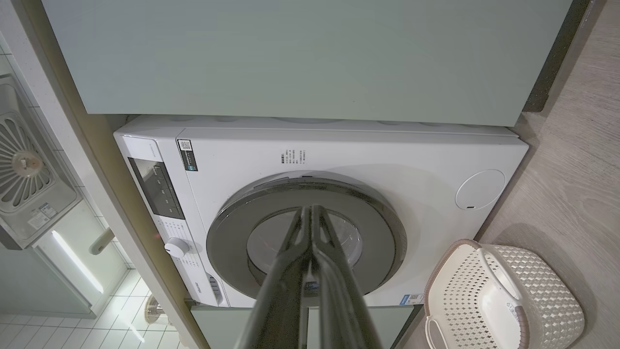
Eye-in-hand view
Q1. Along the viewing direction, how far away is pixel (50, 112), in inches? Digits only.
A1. 15.3

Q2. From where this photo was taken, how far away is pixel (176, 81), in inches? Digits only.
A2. 14.9

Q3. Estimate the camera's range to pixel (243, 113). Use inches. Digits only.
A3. 16.0

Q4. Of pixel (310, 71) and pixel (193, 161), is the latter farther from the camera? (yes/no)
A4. yes

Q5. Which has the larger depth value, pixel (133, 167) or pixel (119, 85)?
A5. pixel (133, 167)

